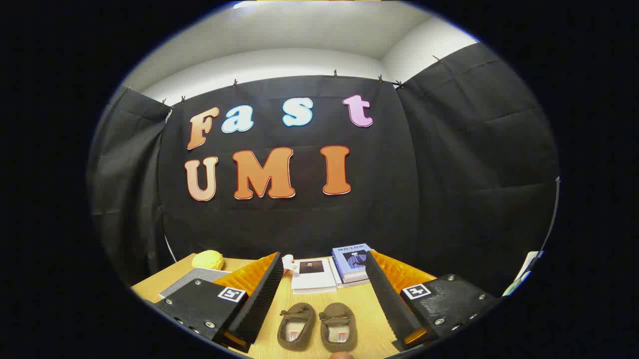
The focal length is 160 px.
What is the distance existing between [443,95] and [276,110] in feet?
3.364

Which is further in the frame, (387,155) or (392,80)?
(392,80)

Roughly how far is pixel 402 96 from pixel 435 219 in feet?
3.185

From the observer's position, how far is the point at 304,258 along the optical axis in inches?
33.96

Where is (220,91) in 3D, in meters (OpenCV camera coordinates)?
(-0.767, -0.807, 0.830)

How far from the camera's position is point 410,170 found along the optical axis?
0.889 m

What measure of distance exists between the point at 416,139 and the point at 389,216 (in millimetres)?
575

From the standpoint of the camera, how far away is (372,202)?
916 mm

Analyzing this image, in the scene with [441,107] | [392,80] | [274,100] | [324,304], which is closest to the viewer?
[324,304]

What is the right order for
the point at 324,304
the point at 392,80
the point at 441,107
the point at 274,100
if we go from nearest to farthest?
the point at 324,304, the point at 441,107, the point at 274,100, the point at 392,80

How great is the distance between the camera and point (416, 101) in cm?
81.4

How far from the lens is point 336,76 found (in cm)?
92.1

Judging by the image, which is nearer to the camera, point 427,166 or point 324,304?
point 324,304

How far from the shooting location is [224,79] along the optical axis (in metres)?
0.841

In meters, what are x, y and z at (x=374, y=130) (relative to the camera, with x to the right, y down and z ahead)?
(0.309, -0.391, 0.925)

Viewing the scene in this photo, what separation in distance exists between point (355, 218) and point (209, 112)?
1262mm

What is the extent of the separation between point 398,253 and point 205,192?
1268 millimetres

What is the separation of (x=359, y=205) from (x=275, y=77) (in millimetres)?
1171

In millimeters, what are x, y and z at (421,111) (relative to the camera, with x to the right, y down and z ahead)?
(614, -540, 803)

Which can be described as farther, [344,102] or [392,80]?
[392,80]

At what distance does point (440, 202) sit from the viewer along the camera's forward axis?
0.742 meters

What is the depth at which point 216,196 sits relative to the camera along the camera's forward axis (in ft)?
2.672

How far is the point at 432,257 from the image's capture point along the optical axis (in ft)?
2.435
